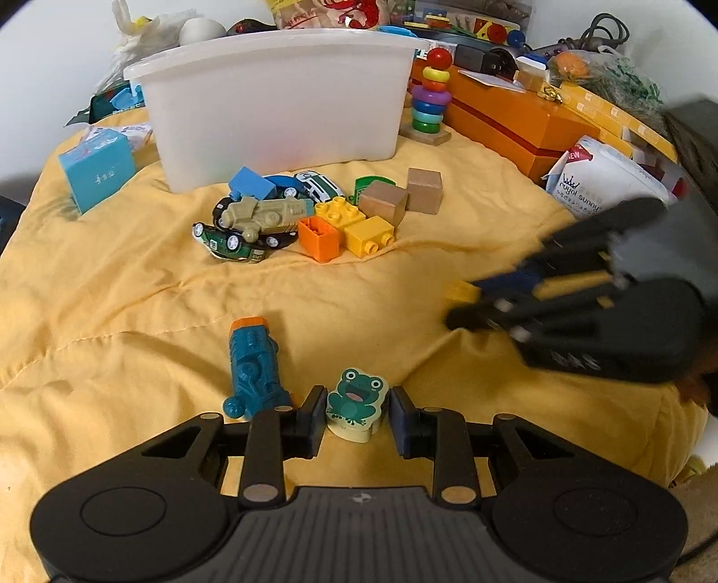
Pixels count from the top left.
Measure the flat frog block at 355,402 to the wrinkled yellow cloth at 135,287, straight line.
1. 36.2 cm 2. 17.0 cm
2.
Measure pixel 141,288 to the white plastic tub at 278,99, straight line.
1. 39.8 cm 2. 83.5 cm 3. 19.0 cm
3.
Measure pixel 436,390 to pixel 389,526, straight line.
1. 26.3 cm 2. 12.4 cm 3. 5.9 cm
2.
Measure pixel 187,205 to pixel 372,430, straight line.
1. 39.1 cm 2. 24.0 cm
2.
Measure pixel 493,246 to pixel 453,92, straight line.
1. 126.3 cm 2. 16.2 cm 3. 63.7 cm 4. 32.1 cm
4.
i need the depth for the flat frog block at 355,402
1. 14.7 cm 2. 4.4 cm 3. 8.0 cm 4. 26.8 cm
1.
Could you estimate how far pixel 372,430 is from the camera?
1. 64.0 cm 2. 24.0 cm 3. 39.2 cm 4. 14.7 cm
4.
